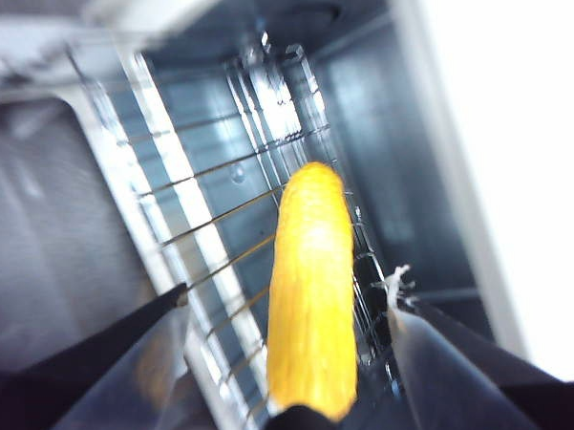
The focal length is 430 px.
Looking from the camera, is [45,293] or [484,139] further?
[45,293]

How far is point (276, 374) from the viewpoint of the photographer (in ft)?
0.362

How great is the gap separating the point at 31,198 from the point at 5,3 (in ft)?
0.339

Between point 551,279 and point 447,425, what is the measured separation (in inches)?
4.84

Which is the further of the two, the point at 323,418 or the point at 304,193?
the point at 304,193

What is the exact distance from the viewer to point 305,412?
9.5 cm

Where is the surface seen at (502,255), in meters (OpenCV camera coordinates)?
(0.078, 0.015, 0.156)

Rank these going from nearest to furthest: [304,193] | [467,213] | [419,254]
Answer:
[304,193], [467,213], [419,254]

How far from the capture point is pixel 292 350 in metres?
0.110

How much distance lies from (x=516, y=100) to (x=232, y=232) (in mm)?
185

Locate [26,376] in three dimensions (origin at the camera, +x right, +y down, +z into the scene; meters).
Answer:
(-0.034, 0.021, 0.058)

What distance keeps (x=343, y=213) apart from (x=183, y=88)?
179mm

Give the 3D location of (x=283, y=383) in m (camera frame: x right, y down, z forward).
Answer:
(-0.001, 0.042, 0.108)

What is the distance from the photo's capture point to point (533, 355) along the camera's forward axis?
0.165 meters

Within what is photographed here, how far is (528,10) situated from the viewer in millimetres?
144

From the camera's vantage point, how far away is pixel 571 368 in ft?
0.554

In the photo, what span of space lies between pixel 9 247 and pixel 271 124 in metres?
0.191

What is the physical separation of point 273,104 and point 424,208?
0.476 ft

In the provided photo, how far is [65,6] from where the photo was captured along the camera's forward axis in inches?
9.75

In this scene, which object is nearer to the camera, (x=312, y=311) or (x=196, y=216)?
(x=312, y=311)

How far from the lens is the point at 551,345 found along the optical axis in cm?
16.5

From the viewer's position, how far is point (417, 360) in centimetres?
8.4

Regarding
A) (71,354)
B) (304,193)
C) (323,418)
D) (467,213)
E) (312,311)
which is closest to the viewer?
(71,354)
